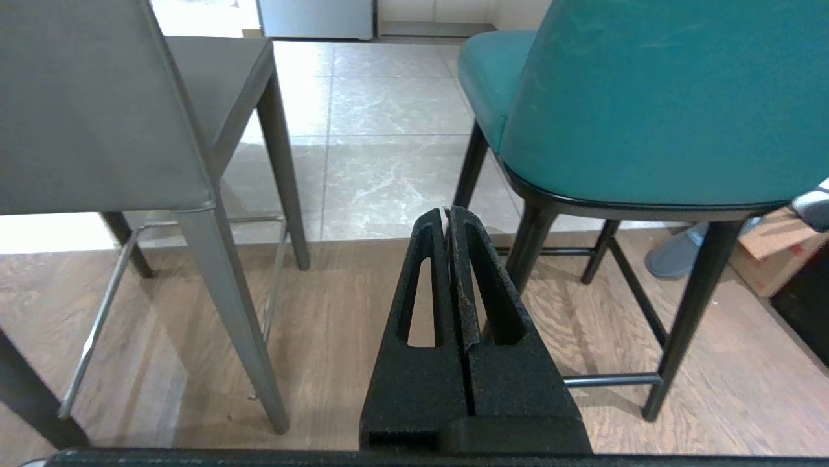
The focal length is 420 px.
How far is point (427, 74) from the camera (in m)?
2.089
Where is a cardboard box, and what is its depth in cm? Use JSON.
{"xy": [775, 248], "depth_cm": 97.3}
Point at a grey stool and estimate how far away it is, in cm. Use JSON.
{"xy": [127, 106], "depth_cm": 34.8}
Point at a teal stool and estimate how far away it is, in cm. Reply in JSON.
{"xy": [651, 106], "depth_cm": 35.2}
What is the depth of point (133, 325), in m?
0.922
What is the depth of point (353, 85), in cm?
194.6
